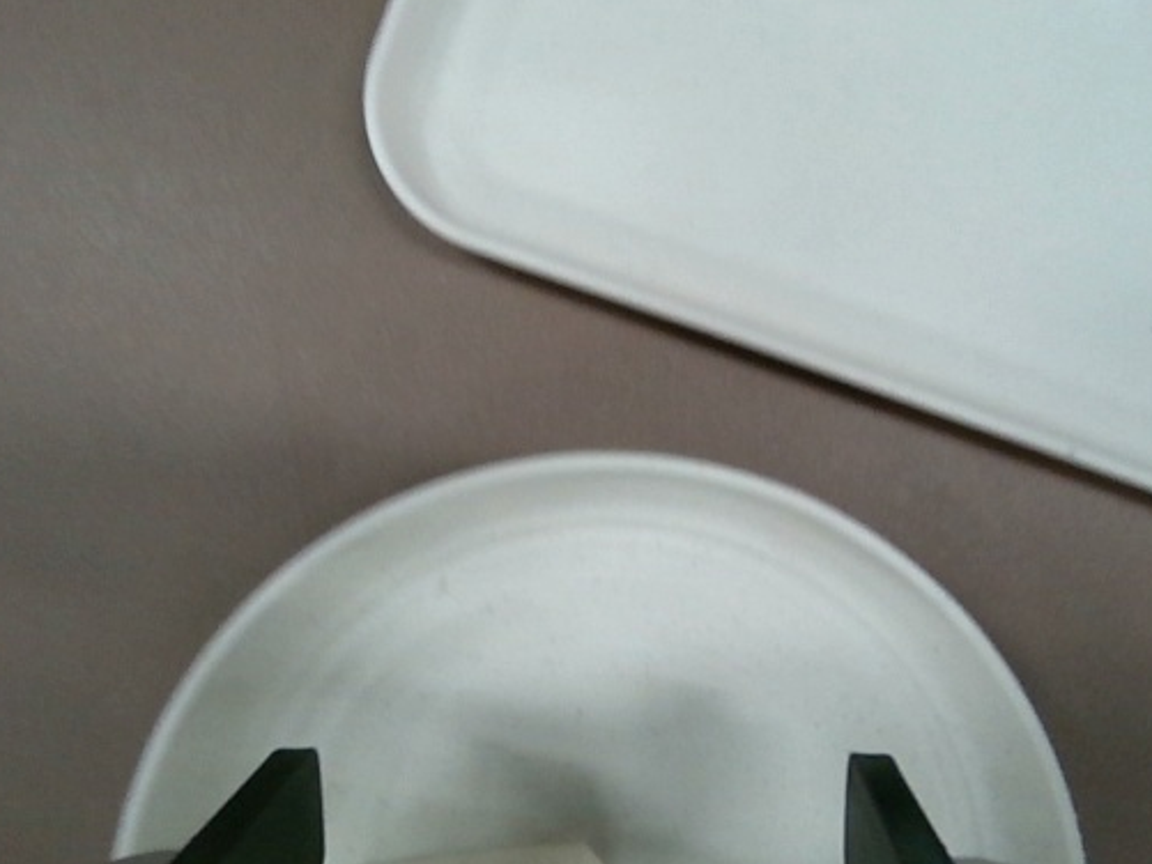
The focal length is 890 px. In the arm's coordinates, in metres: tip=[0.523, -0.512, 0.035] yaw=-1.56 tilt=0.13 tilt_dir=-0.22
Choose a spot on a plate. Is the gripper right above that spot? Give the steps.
Plate: at (635, 656)
Where the gripper would land: (589, 752)
Offset right in the image: about 0.011 m
Offset up in the image: about 0.021 m
Image right, in the arm's axes = (cos(yaw), sin(yaw)) = (cos(-1.56), sin(-1.56)) = (0.011, -1.000)
Image up, in the arm's axes = (-sin(yaw), cos(yaw)) = (1.000, 0.011)
Move = offset right * image right + offset up * image up = 0.011 * (0.011, -1.000) + 0.021 * (1.000, 0.011) = (0.021, -0.011) m
Goal = tip + move = (0.523, -0.512) + (0.021, -0.011) = (0.544, -0.523) m
Distance to move = sqrt(0.021^2 + (-0.011)^2) = 0.024 m
Lined up (within 0.02 m)? 0.024 >= 0.02, so no
